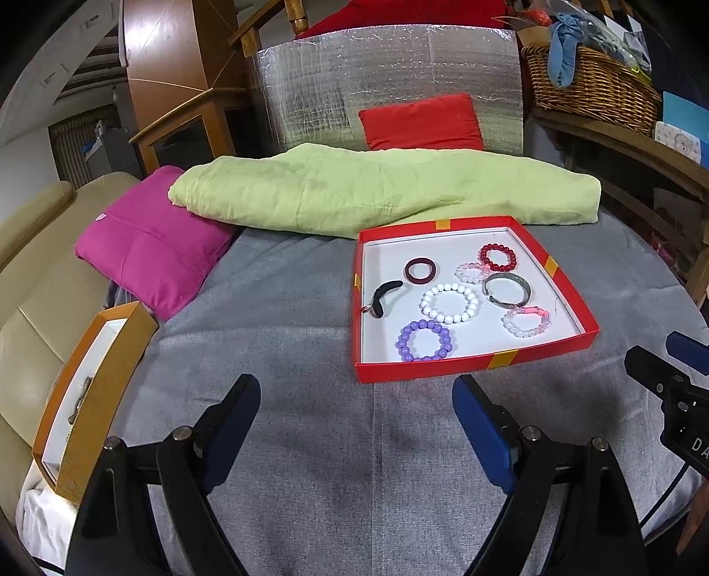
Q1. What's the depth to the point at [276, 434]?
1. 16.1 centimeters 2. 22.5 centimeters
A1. 2. 22.5 centimeters

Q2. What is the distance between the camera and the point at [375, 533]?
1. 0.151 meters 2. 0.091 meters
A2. 1. 0.151 meters

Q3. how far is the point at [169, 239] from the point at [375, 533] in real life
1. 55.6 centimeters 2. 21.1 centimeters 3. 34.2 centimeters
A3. 1. 55.6 centimeters

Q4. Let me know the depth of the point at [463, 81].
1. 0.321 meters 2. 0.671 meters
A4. 2. 0.671 meters

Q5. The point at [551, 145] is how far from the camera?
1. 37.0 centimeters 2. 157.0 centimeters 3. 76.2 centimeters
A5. 3. 76.2 centimeters

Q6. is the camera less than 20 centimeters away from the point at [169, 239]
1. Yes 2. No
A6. 2. No

